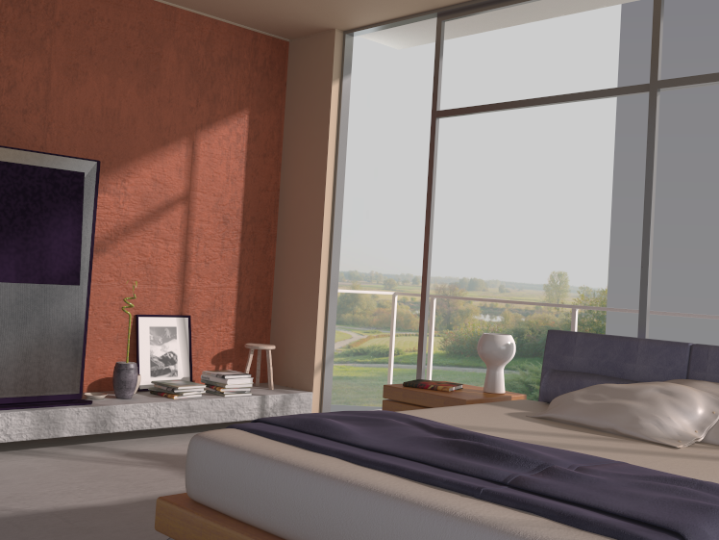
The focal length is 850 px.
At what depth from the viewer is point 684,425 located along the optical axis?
144 inches

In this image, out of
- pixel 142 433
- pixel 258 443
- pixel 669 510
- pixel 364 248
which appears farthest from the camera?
pixel 364 248

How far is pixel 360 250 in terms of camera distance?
23.8 meters

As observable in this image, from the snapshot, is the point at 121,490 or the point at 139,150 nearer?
the point at 121,490

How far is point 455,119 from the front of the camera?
2399 cm

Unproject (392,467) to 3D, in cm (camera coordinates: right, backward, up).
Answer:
(11, -274, -63)

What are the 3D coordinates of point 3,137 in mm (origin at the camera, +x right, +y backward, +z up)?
(-2319, -5556, 865)

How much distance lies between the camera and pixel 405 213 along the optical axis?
2387cm

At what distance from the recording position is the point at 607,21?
2435 cm

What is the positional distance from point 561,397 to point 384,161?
20.1 metres

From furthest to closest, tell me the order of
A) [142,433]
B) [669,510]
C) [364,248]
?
1. [364,248]
2. [142,433]
3. [669,510]

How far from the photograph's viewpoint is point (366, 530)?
2516mm

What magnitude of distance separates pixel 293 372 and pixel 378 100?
1784cm

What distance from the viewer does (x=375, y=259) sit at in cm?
2379

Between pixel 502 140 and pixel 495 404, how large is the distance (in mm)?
20412

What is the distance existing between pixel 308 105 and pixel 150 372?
247 centimetres

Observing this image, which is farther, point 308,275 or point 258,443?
point 308,275

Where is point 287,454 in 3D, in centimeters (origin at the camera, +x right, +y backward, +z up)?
(-24, -293, -63)

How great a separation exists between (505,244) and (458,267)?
1.47 meters

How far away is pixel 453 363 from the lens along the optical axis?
23949mm

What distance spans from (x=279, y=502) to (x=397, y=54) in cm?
2218

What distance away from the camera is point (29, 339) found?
5.26 metres

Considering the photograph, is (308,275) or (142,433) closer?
(142,433)
